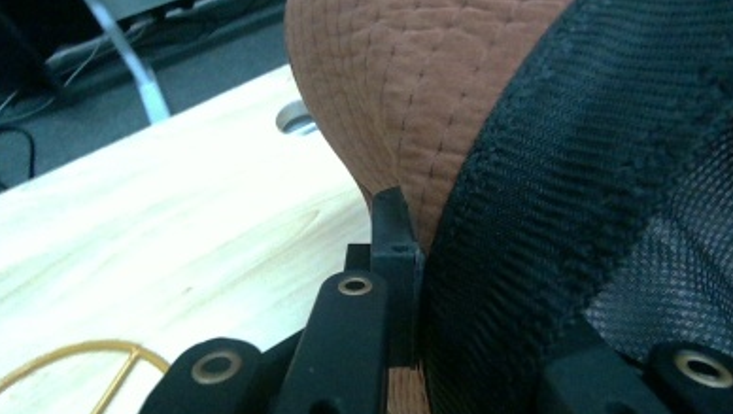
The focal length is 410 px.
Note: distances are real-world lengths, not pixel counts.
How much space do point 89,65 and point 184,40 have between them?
1.213ft

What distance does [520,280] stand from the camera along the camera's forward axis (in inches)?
2.46

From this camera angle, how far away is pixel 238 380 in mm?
58

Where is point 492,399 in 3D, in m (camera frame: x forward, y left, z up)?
(0.065, -0.020, -0.031)

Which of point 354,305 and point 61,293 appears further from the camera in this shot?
point 61,293

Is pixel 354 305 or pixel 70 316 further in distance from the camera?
pixel 70 316

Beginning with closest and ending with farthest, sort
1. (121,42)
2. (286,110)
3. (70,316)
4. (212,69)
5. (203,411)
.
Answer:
(203,411) → (70,316) → (286,110) → (121,42) → (212,69)

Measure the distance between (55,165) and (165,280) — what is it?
133.7 centimetres

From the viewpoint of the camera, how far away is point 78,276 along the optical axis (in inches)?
11.59

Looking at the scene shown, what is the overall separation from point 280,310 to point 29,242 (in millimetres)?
219

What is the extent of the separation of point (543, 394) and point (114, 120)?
1.65m

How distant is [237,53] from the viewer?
160.7cm

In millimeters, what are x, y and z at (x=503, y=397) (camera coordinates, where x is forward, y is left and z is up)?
(63, -21, -30)

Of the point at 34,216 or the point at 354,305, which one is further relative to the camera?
the point at 34,216

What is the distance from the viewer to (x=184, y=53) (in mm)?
1669

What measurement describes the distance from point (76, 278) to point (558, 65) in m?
0.34

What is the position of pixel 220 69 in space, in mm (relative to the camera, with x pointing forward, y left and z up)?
(1559, 551, 520)

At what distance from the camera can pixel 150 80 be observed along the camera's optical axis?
1.50 metres

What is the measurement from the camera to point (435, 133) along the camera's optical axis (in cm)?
8.8

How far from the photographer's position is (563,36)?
0.07m

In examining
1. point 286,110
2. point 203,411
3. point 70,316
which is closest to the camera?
point 203,411

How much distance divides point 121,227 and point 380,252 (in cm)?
29.9

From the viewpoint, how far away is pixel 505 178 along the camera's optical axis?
0.223 ft
